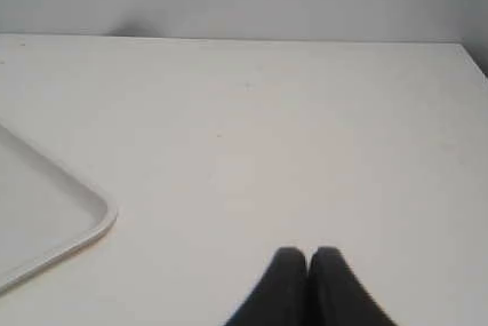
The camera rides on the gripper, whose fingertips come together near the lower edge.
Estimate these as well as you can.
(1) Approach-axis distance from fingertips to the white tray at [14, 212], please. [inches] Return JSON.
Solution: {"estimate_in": 11.0}
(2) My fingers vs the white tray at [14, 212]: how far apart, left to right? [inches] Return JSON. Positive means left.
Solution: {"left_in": 8.1}
